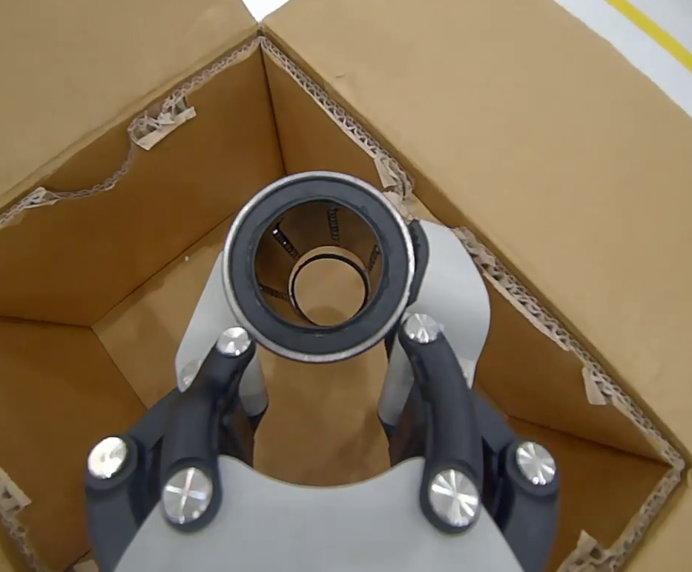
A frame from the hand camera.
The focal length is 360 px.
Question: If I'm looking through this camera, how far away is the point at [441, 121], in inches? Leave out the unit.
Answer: 6.5

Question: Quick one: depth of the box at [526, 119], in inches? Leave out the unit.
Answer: 6.4

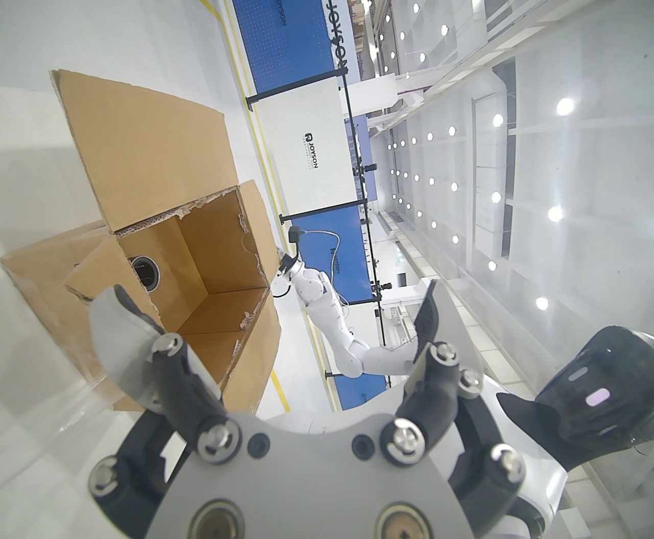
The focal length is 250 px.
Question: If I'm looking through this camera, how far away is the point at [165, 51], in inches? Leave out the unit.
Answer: 56.1

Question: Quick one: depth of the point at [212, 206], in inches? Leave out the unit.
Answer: 18.8

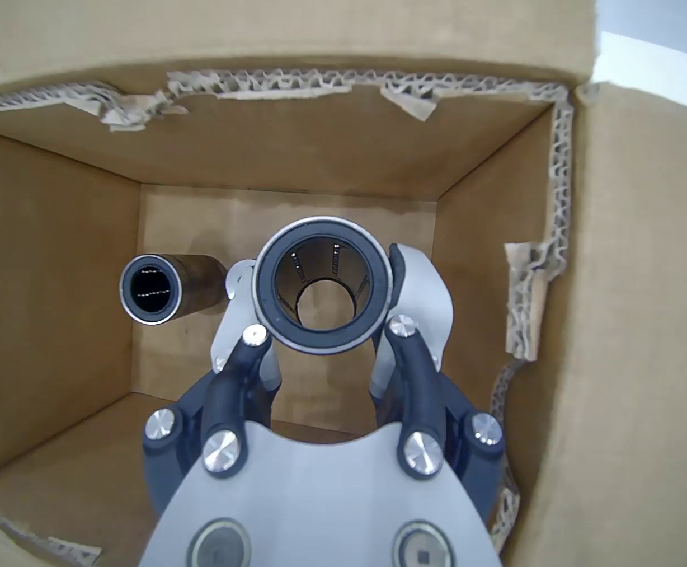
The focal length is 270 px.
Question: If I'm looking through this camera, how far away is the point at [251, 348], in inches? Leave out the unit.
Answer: 3.4

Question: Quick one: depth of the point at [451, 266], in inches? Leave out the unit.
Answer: 7.3

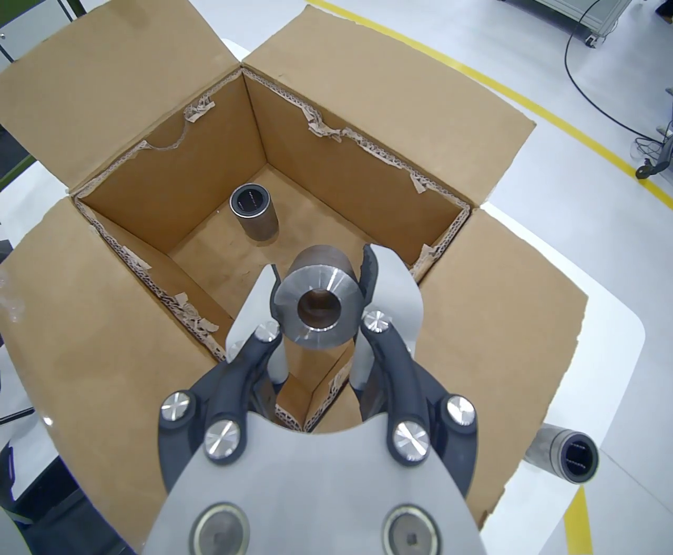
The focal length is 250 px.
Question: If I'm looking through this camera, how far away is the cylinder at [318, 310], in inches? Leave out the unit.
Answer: 4.2

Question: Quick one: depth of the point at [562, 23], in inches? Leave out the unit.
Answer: 67.2

